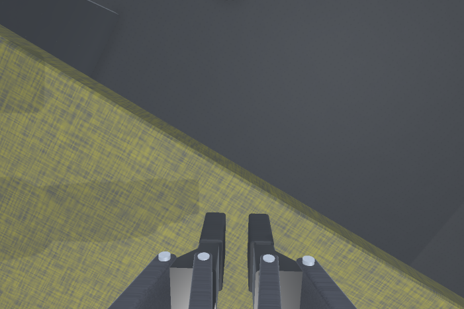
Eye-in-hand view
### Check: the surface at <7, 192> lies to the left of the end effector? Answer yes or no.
Yes

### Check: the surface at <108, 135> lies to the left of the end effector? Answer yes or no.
Yes

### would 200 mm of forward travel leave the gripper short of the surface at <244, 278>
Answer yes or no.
No

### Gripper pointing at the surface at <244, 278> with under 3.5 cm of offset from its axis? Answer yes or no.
No

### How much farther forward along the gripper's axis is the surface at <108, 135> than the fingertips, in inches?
About 2.6 in

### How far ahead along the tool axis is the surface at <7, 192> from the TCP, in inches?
About 2.6 in

